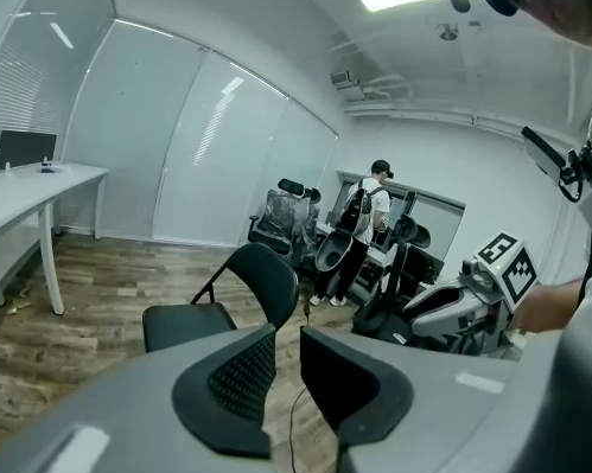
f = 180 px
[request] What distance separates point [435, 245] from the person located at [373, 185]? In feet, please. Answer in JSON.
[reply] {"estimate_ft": 4.0}
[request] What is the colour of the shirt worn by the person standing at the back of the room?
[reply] The shirt is white.
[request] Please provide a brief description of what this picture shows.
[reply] The picture shows an office-like room with a wood-patterned floor, chairs, a table and a person wearing a backpack, viewed past the dark jaws of a gripper.
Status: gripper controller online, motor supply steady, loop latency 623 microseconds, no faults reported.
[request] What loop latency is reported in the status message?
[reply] 623 microseconds
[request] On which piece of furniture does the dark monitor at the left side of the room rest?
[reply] The dark monitor rests on the white table.
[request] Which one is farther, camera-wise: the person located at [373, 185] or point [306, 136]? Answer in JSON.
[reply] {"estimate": "point [306, 136]"}
